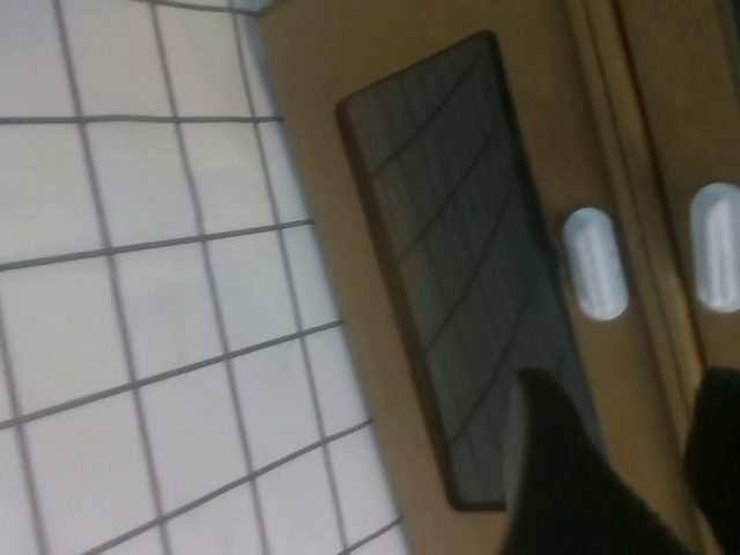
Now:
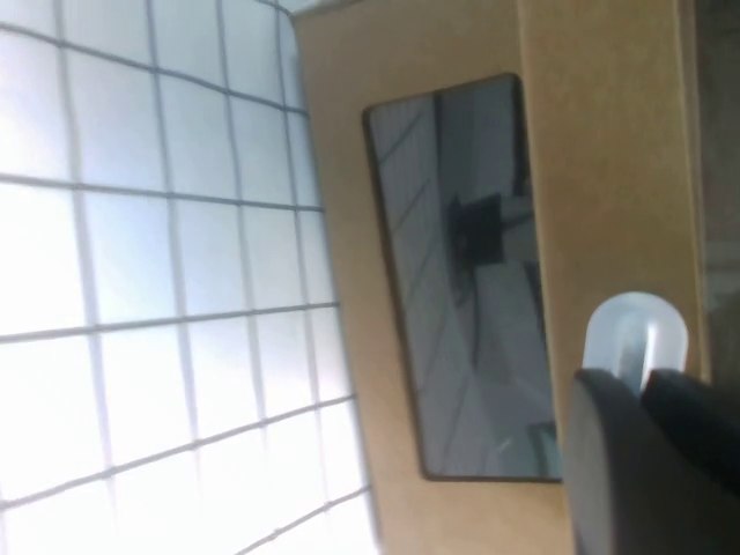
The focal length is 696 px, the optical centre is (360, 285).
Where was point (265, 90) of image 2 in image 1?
[226, 106]
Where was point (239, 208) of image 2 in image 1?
[203, 244]
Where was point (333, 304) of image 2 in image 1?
[336, 323]
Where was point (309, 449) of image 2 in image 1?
[317, 489]
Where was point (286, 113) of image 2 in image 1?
[257, 125]
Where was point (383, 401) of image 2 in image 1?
[399, 428]
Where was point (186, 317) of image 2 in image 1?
[140, 381]
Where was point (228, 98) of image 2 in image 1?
[178, 127]
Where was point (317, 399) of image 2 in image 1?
[323, 434]
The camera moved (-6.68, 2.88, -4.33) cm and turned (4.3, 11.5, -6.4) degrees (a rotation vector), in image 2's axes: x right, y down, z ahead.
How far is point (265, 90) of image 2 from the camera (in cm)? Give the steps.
Same point in image 1: (226, 106)
Lens distortion: small
Corrected for the turn = (226, 106) rotated by (-4.3, -11.5, 6.4) degrees = (97, 130)
Parallax in x = 97 - 265 = -168 px
Pixels from centre = 97 - 360 = -263 px
Depth = (focal length · move right - pixels from centre · move ahead) / parallax = (696 · (-6.68) - (-263) · (-4.33)) / (-168) = (-4649.28 - 1138.79) / (-168) = -5788.07 / (-168) = 34.5 cm
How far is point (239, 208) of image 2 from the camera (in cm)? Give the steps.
Same point in image 1: (203, 244)
Lens distortion: small
Corrected for the turn = (203, 244) rotated by (-4.3, -11.5, 6.4) degrees = (51, 269)
Parallax in x = 51 - 239 = -188 px
Pixels from centre = 51 - 360 = -309 px
Depth = (focal length · move right - pixels from centre · move ahead) / parallax = (696 · (-6.68) - (-309) · (-4.33)) / (-188) = (-4649.28 - 1337.97) / (-188) = -5987.25 / (-188) = 31.8 cm
